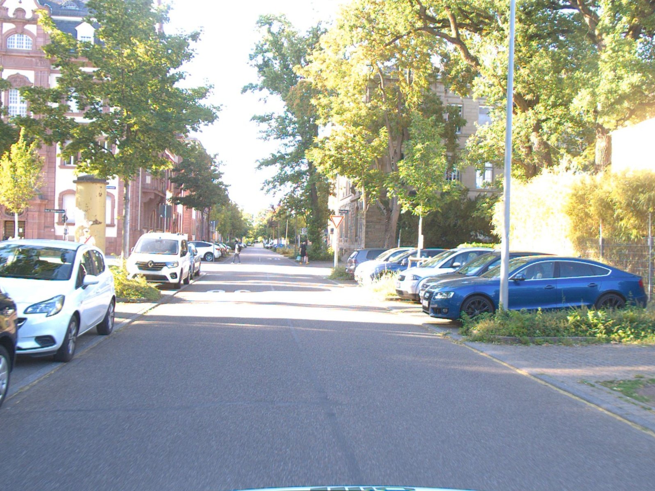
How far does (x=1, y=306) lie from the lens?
5937mm

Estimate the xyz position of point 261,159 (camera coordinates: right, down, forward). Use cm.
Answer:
(-624, -769, 6231)

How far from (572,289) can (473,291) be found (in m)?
2.05

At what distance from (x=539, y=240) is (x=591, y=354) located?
604 inches

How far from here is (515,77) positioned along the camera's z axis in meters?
12.1

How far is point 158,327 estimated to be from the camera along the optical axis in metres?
12.4

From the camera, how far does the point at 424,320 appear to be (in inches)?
575

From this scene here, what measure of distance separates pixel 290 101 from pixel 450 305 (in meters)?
39.9

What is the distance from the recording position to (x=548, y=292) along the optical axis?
528 inches

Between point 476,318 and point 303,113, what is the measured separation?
41.5 m

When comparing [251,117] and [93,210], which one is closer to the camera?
[93,210]

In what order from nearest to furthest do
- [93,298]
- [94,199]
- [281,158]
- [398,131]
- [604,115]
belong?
[93,298]
[604,115]
[94,199]
[398,131]
[281,158]

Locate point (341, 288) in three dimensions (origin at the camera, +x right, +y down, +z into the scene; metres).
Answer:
(0.54, 1.56, 25.10)

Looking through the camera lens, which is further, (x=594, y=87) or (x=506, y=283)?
(x=594, y=87)

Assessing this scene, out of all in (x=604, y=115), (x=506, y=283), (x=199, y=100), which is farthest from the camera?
(x=604, y=115)

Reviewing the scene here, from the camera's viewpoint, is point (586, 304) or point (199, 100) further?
point (199, 100)

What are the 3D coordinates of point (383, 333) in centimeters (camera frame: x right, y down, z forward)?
(103, 154, 1219)

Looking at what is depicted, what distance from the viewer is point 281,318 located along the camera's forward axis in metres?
14.1

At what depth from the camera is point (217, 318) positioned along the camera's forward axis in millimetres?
13899

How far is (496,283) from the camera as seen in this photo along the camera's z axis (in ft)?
44.0

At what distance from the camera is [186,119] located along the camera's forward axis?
59.3ft

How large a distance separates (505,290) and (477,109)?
56.5m

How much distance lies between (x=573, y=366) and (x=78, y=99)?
47.9 ft
